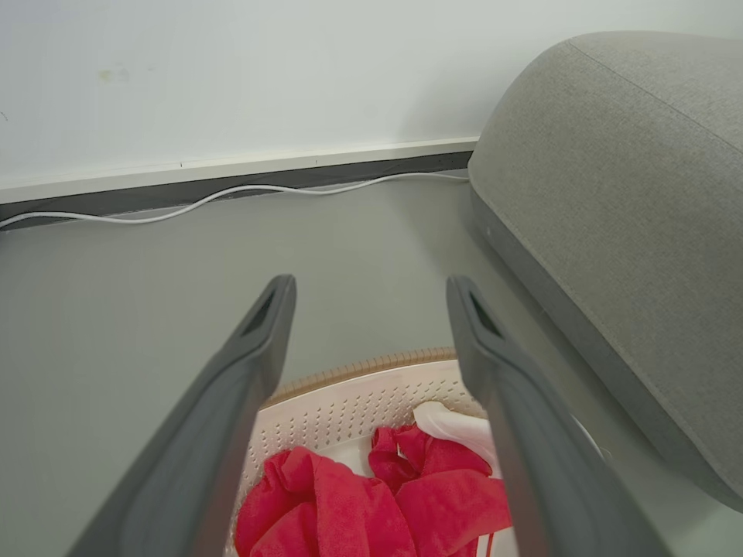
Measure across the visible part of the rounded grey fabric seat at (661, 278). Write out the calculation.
Physical size ≈ 48.3 cm
Edges: (661, 33), (661, 455)
Size in the image = 455 - 33 = 422 px
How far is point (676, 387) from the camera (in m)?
0.37
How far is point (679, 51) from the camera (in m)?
0.40
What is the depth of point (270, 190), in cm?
63.4
